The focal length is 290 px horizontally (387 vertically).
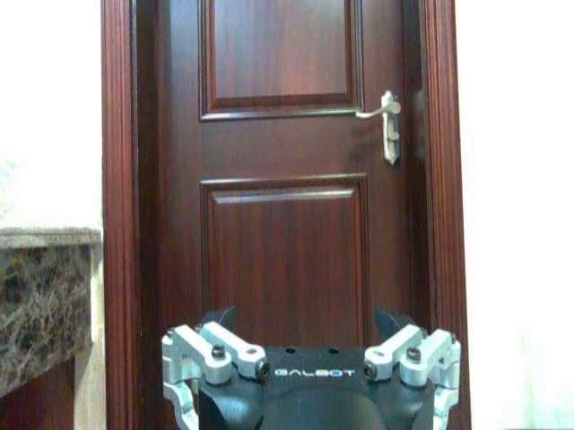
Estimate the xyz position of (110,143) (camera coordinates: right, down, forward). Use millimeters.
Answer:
(-398, -126, 647)

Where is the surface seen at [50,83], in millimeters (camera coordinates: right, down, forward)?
(-553, -236, 673)

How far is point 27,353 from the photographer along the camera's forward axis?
0.480 metres

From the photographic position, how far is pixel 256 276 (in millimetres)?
743

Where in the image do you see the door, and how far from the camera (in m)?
[287,178], 0.754 m

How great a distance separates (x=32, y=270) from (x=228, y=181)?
15.91 inches

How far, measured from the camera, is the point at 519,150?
0.661 metres

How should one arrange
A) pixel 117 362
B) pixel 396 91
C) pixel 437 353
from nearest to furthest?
pixel 437 353, pixel 117 362, pixel 396 91

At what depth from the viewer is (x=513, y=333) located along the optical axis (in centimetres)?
63.9

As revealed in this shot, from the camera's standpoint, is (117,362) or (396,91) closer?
(117,362)

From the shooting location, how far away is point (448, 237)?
634mm

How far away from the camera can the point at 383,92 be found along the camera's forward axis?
76.4 centimetres

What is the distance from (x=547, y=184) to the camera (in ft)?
2.156

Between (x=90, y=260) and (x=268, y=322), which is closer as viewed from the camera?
(x=90, y=260)

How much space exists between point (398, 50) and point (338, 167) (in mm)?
284

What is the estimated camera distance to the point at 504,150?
0.662m

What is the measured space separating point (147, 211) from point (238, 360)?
2.078 ft

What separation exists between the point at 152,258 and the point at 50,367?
240 millimetres
